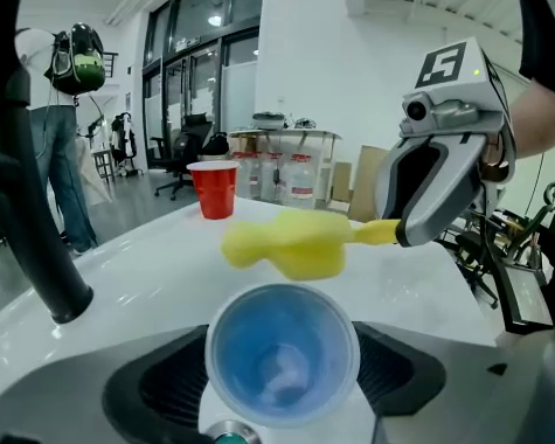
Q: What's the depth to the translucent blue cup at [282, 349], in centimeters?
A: 8.7
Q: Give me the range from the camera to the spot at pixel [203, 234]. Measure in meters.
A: 0.224
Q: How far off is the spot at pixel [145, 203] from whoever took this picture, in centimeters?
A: 187.0
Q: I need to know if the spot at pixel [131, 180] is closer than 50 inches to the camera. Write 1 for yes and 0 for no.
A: 0
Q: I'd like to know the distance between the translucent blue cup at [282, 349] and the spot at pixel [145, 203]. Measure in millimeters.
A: 2416
